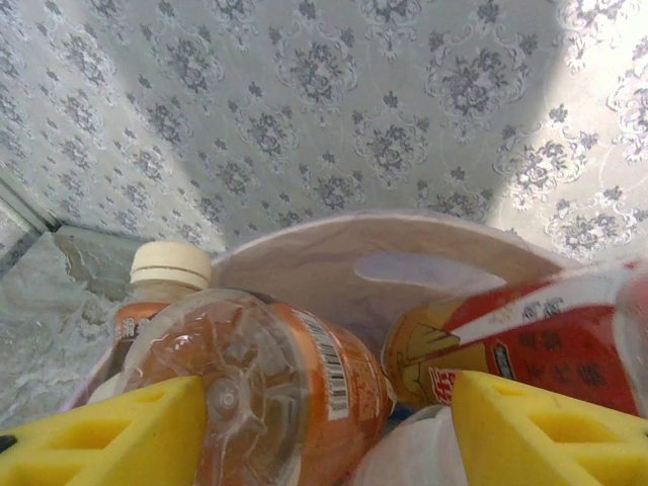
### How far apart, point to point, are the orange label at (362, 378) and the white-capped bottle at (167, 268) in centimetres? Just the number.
8.6

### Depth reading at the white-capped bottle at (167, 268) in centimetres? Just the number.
15.4

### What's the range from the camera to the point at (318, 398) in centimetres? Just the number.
10.2

